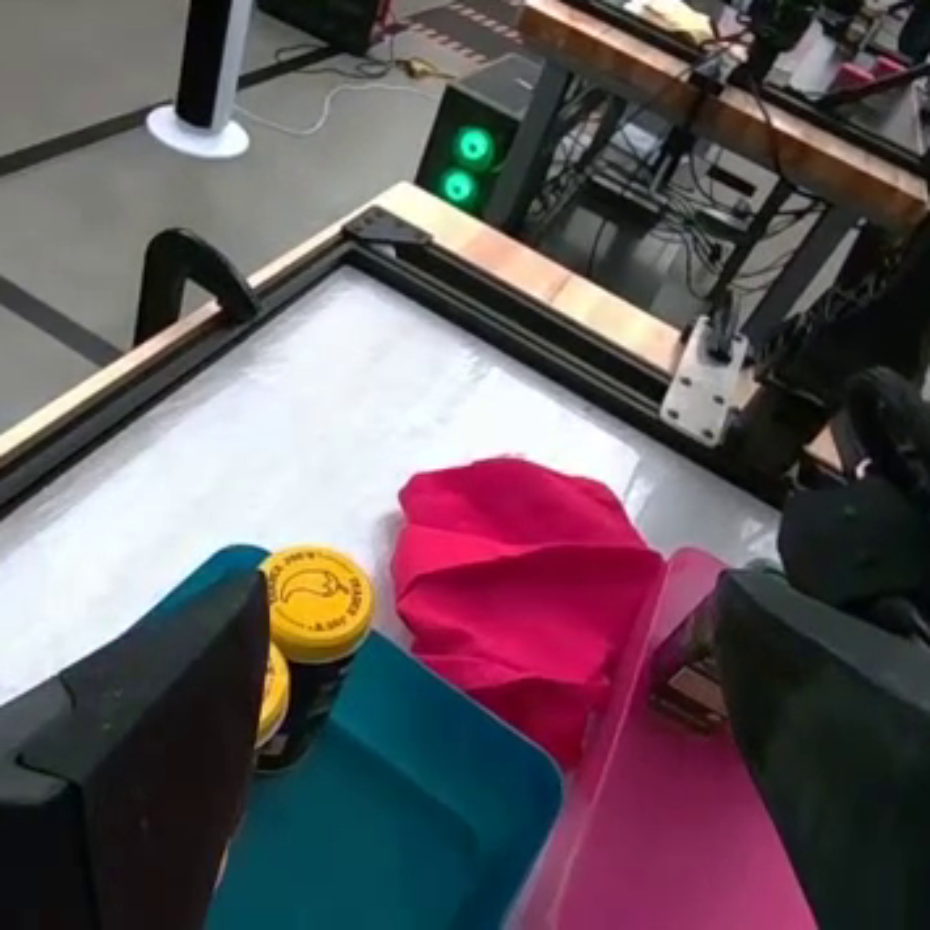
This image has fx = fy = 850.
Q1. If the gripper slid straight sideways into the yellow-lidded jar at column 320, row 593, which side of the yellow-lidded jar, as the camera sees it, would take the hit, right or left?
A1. right

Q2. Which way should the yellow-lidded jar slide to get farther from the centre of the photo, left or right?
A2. left

